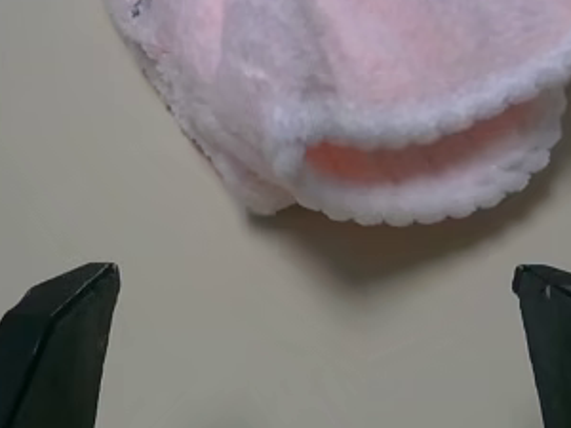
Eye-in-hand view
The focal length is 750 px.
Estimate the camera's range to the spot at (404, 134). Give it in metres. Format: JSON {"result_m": 0.177}
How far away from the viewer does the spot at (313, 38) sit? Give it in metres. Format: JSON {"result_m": 0.189}
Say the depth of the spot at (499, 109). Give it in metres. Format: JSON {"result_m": 0.185}
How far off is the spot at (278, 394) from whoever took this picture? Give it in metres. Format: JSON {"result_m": 0.168}
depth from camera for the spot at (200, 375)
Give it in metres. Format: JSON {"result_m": 0.170}
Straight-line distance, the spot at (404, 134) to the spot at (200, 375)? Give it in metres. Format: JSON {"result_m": 0.073}
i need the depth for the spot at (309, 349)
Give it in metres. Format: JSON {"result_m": 0.176}
